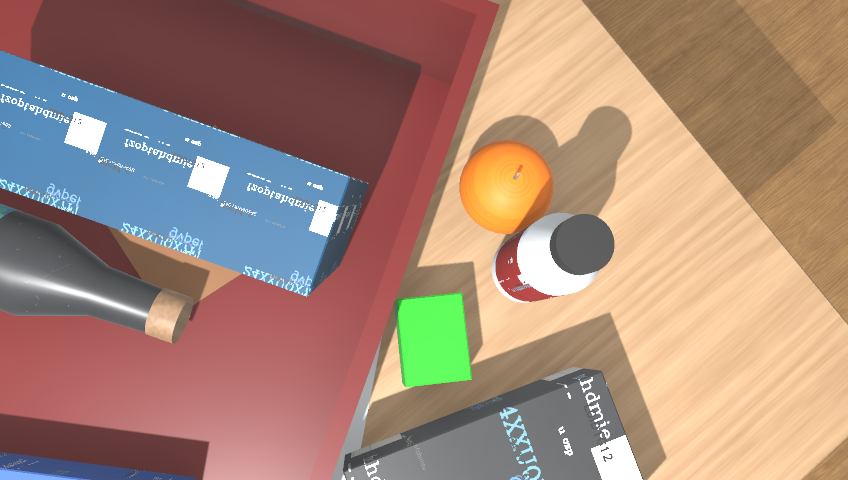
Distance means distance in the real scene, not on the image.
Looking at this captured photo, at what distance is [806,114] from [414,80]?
4.254ft

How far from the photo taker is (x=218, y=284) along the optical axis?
0.502m

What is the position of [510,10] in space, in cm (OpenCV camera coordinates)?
(6.2, -16.5, 54.9)

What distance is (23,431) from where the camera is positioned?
48.2 centimetres

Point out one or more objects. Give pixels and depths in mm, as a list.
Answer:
- block (432,339): 473 mm

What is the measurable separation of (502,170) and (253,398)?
0.217 metres

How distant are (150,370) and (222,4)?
25.2cm

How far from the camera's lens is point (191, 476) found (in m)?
0.487

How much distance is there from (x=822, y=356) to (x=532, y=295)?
0.230 metres

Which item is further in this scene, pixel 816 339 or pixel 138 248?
pixel 816 339

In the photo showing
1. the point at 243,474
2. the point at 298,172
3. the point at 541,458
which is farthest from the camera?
the point at 243,474

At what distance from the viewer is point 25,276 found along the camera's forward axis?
17.29 inches

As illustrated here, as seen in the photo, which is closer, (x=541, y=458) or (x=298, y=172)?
(x=298, y=172)

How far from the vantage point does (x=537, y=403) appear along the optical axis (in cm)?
44.8

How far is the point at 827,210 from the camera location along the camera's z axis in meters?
1.532

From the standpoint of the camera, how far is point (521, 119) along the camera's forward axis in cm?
53.9

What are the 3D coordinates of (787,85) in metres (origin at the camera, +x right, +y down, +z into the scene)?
(0.742, -0.315, 1.560)

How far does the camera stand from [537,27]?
549 millimetres
